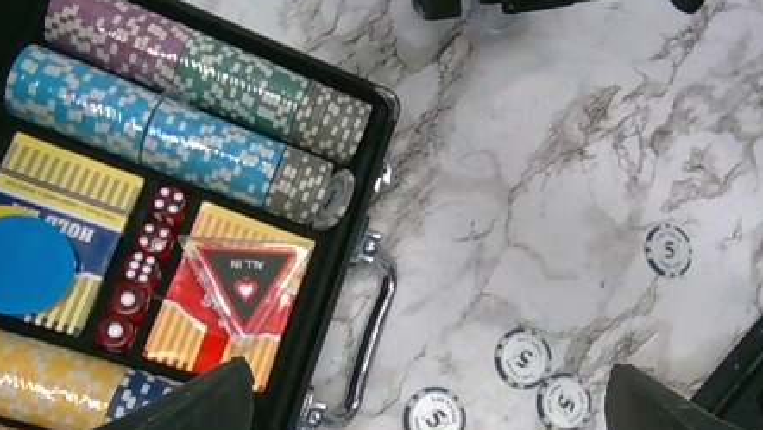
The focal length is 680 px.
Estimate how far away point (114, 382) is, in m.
0.331
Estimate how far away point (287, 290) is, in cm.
37.8
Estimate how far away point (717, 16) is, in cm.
55.8
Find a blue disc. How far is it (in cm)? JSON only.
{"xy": [16, 263], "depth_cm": 32.9}
